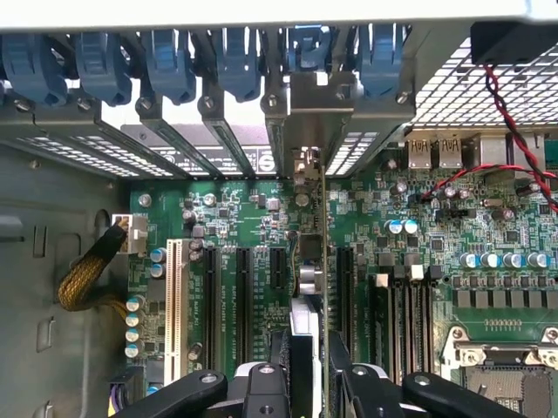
Quick one: depth of the spot at (x=22, y=83)? In cm, please.

9.9 centimetres or so.

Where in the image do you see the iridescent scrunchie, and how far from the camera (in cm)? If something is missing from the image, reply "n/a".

n/a

Give the depth of the green motherboard located at (x=235, y=219) relative to the camera. In cm, please. If something is missing from the image, reply "n/a".

Roughly 21.7 centimetres.

